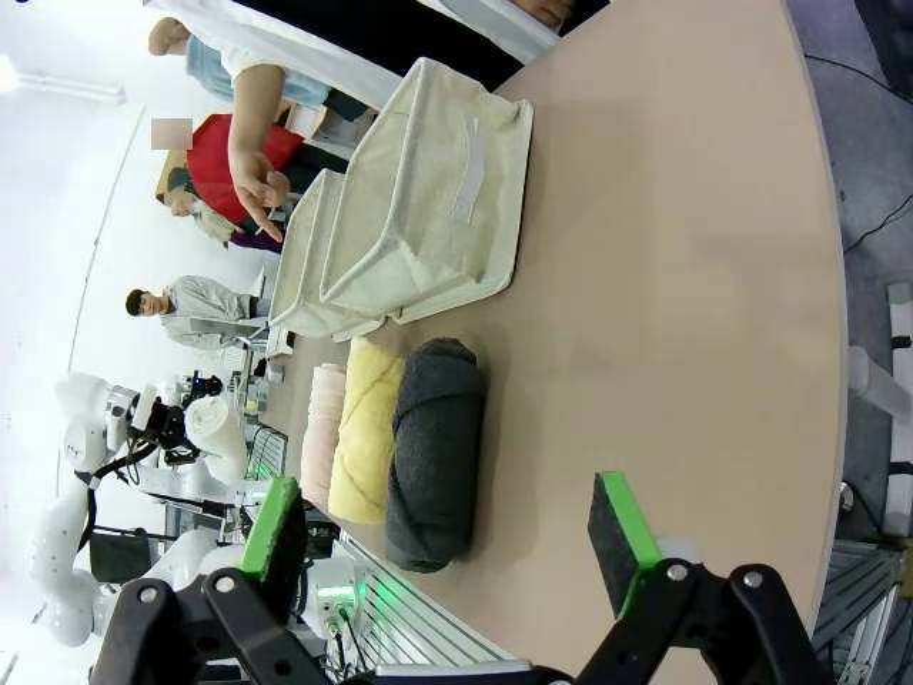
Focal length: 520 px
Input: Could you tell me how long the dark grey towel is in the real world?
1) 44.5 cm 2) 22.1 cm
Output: 2
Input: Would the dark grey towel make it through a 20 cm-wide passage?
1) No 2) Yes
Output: 2
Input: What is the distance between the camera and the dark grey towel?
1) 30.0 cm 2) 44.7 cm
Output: 2
